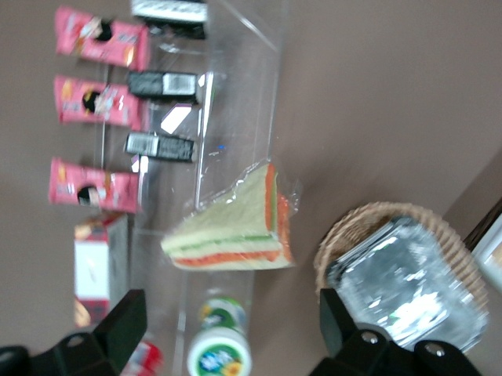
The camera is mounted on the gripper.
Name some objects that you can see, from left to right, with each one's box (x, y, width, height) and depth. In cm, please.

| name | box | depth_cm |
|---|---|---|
| pink snack package | [49, 158, 90, 55] | 40.4 |
| pink snack package | [54, 76, 88, 55] | 38.8 |
| pink snack package | [55, 5, 94, 65] | 37.7 |
| red white box | [75, 213, 54, 114] | 37.8 |
| clear plastic tray | [95, 0, 192, 376] | 45.9 |
| clear plastic package | [162, 161, 136, 109] | 24.8 |
| white green bottle | [187, 298, 65, 78] | 27.3 |
| wicker basket | [314, 202, 174, 108] | 49.3 |
| clear plastic package | [326, 216, 162, 135] | 47.4 |

